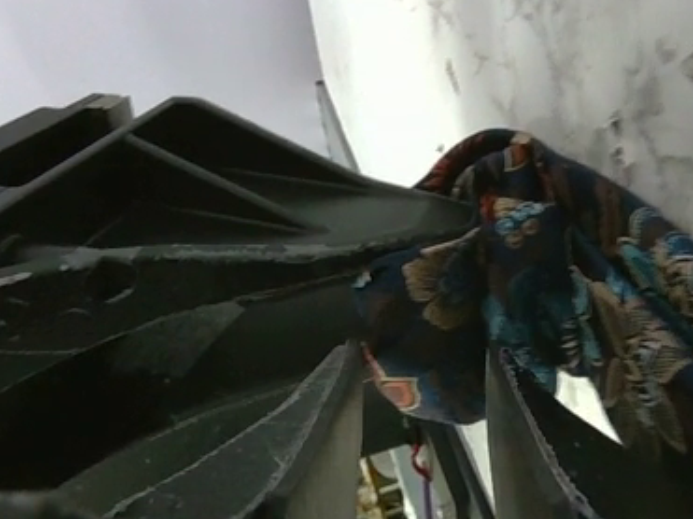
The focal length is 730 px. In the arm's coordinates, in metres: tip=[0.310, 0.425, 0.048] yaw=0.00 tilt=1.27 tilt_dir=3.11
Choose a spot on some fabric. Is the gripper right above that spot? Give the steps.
Fabric: at (572, 277)
Spot straight below the gripper: (424, 361)
Gap right in the picture ~ 0.001 m
Gap up in the picture ~ 0.017 m
Picture right, in the arm's axes = (cos(yaw), sin(yaw)) = (cos(0.00), sin(0.00)) = (1.000, 0.000)
Picture up, in the arm's axes = (-sin(yaw), cos(yaw)) = (0.000, 1.000)
Move = gap right * picture right + gap up * picture up = 0.001 * (1.000, 0.000) + 0.017 * (0.000, 1.000) = (0.001, 0.017) m
Target = tip + move = (0.310, 0.425) + (0.001, 0.017) = (0.311, 0.442) m
Distance to move = sqrt(0.001**2 + 0.017**2) = 0.017 m
Lined up (within 0.02 m)? 0.017 < 0.02, so yes
